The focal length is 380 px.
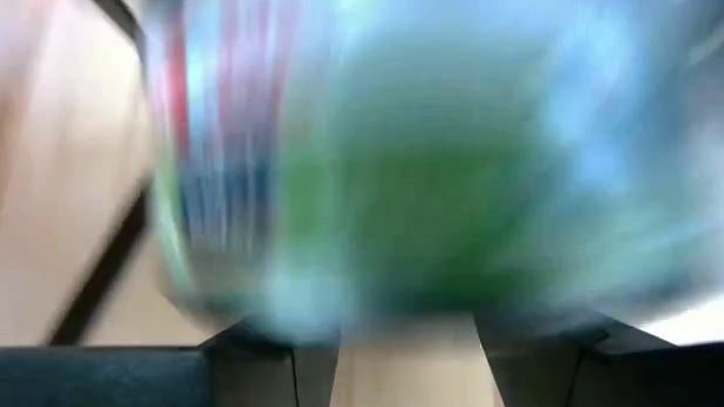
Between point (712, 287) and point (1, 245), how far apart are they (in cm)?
24.6

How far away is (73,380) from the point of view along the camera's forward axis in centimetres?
3.7

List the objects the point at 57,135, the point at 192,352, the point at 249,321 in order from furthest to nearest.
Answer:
the point at 57,135, the point at 249,321, the point at 192,352

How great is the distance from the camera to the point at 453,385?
0.117 metres

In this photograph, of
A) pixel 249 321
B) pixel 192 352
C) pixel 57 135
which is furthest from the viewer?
pixel 57 135

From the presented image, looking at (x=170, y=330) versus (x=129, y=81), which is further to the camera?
(x=129, y=81)

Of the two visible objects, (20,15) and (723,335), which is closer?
(723,335)

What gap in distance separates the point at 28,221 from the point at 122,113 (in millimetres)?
51

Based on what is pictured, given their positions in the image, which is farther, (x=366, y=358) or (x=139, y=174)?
(x=139, y=174)

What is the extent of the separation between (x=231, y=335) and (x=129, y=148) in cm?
11.7

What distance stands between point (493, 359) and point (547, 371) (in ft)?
0.076

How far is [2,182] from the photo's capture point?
145 millimetres

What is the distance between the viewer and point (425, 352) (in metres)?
0.120

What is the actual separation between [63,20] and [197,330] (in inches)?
5.72

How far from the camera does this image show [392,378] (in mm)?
118

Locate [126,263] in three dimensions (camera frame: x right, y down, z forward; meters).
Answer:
(-0.082, 0.021, 0.133)

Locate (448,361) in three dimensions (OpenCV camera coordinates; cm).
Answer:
(2.7, 5.0, 11.9)

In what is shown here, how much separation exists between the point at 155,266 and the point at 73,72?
9.1 cm

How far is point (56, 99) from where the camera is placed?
0.154 m

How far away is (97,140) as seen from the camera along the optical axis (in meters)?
0.147

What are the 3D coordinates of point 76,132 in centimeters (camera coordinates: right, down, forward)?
(-11.1, -2.7, 14.9)

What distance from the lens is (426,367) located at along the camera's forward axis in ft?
0.389

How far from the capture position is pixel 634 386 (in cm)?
4.6
